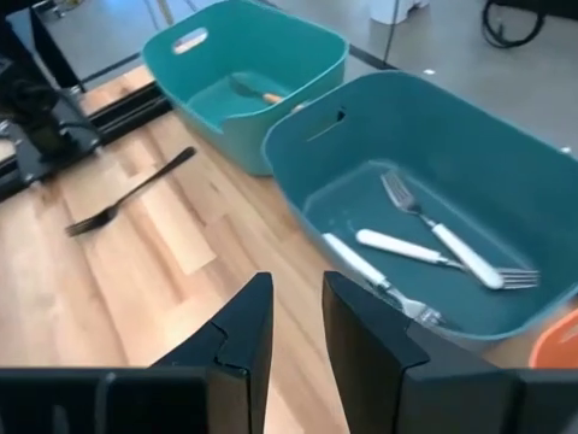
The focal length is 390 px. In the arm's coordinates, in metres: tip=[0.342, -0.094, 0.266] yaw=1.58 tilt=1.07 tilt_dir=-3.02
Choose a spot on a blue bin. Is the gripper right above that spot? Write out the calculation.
Blue bin: pixel (448, 217)
Going straight down, the gripper lands: below the picture
Error right in the picture ≈ 0.140 m
Error up in the picture ≈ 0.220 m
Picture right, in the arm's axes = (cos(yaw), sin(yaw)) = (cos(1.58), sin(1.58)) = (-0.009, 1.000)
Picture up, in the arm's axes = (-sin(yaw), cos(yaw)) = (-1.000, -0.009)
Move = error right · picture right + error up · picture up = 0.140 · (-0.009, 1.000) + 0.220 · (-1.000, -0.009) = (-0.221, 0.138) m
Goal = tip + move = (0.342, -0.094) + (-0.221, 0.138) = (0.121, 0.044) m
Distance to move = √((-0.221)² + 0.138²) = 0.261 m
Lined up (within 0.02 m)? 0.261 ≥ 0.02, so no
